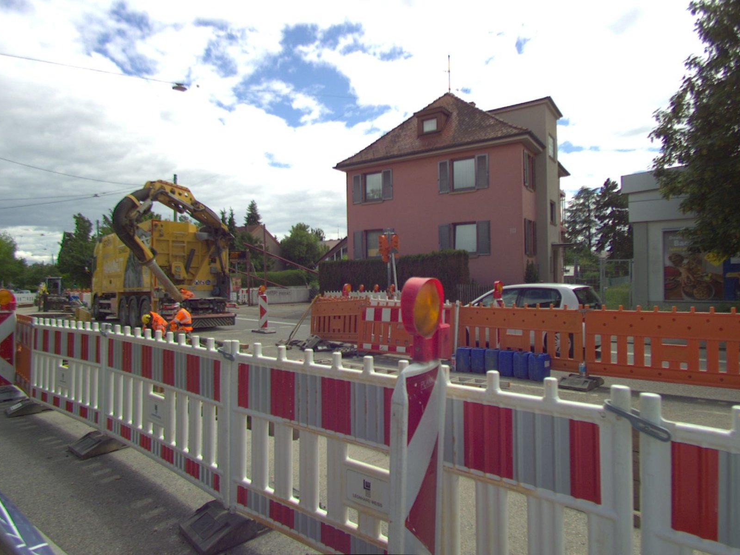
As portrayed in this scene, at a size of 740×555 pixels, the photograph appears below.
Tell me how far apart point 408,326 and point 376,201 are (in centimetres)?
1585

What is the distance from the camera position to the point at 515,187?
19.6 metres

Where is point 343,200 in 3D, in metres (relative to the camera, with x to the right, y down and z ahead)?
(-1.40, -3.91, 24.16)

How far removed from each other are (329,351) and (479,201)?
41.3 ft

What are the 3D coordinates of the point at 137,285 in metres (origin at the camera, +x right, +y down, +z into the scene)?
(-8.17, 0.26, 16.15)

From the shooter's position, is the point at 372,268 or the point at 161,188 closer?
the point at 161,188

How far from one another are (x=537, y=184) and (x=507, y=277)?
4.92m

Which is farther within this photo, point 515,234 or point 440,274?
point 515,234

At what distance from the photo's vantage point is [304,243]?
76.9m

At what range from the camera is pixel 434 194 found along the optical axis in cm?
2157

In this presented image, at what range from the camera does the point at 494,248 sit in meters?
20.1

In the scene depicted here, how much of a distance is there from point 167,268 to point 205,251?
1431mm

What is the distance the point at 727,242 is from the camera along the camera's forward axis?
38.9ft

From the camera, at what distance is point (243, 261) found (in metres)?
28.8

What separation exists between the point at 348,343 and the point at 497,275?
38.6 feet

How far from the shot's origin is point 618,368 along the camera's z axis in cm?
637

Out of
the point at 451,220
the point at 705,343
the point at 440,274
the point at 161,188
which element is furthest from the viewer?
the point at 451,220

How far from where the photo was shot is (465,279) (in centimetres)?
1744

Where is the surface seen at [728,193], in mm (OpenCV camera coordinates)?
(8775, -2003, 11345)

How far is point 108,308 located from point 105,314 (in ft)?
1.33

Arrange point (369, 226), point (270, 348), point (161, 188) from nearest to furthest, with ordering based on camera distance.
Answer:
point (270, 348), point (161, 188), point (369, 226)

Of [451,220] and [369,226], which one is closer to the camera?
[451,220]

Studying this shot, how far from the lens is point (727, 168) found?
1059 centimetres
